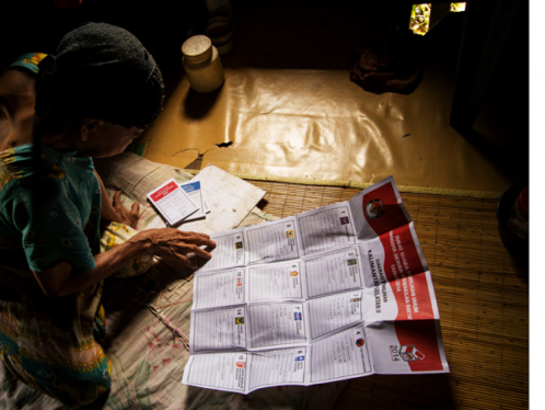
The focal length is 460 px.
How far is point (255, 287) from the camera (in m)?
1.397
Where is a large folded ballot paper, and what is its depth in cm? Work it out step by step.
Position in the image: (316, 299)
Opposite edges: (192, 332), (428, 271)
Span in pixels = sqrt((428 - 192)^2 + (332 - 271)^2) = 244 px
Actual span: about 68.8 cm
Depth = focal length * actual span / span in pixels = 460 * 68.8 / 244 = 129.7 cm
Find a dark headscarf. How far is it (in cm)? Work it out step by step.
Position in the image: (99, 79)
Opposite edges: (37, 82), (161, 77)
Span in pixels = sqrt((161 - 37)^2 + (82 - 77)^2) = 124 px
Actual span: about 25.1 cm
Depth = focal length * actual span / span in pixels = 460 * 25.1 / 124 = 93.1 cm
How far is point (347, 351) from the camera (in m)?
1.171
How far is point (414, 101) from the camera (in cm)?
183.9
